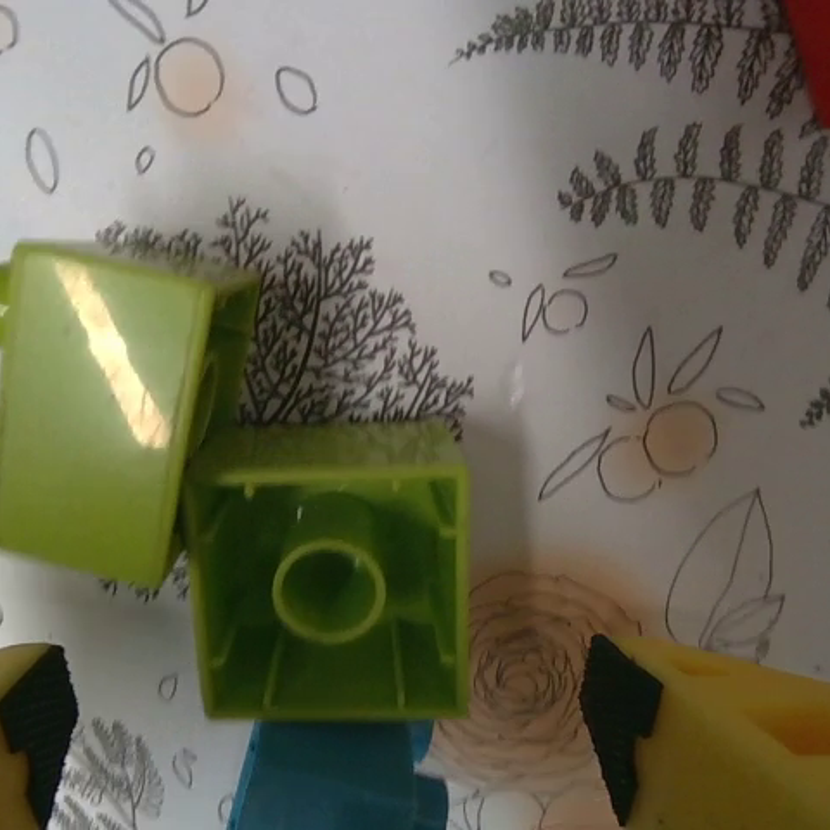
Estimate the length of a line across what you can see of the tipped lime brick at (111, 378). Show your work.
Real span ≈ 3.2 cm
Edges: (72, 567), (136, 261)
Apparent span = √((136 - 72)² + (567 - 261)²) = 313 px
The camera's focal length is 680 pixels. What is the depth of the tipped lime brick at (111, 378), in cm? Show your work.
Distance = focal length · real span / apparent span = 680 · 3.2 / 313 = 7.0 cm
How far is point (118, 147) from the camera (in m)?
0.088
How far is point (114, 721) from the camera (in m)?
0.110
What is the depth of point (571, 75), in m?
0.083
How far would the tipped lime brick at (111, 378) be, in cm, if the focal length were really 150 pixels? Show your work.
Distance = focal length · real span / apparent span = 150 · 3.2 / 313 = 1.5 cm
